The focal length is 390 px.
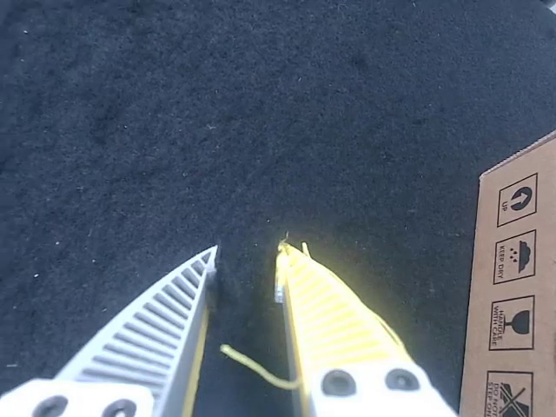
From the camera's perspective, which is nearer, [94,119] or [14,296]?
[14,296]

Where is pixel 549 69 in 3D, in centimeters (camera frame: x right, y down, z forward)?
(22.5, -10.8, 31.6)

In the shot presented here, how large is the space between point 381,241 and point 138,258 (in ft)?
0.402

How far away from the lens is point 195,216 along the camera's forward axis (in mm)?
186

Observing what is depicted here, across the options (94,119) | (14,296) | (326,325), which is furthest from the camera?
(94,119)

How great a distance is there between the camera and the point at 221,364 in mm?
165

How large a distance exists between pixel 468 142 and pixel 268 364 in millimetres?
190

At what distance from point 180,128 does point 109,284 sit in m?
0.084

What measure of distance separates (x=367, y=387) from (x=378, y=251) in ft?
0.439

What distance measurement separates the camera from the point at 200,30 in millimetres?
233

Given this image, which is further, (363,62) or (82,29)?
(363,62)

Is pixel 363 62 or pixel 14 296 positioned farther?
pixel 363 62

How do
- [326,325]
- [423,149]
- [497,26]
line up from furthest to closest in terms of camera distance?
1. [497,26]
2. [423,149]
3. [326,325]

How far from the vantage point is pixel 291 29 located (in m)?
0.255

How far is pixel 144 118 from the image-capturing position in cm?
20.0

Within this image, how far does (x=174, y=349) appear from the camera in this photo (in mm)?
95

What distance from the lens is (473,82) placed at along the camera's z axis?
0.282 meters

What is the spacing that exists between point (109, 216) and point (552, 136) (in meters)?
0.223

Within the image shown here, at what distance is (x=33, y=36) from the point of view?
0.200 m

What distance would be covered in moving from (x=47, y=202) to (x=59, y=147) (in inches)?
1.09

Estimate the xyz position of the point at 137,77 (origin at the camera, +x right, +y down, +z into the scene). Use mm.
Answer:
(-69, -66, 208)

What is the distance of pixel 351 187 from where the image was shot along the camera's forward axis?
21.8cm

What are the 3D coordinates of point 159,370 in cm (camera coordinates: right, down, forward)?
(-2.4, 3.7, 8.8)
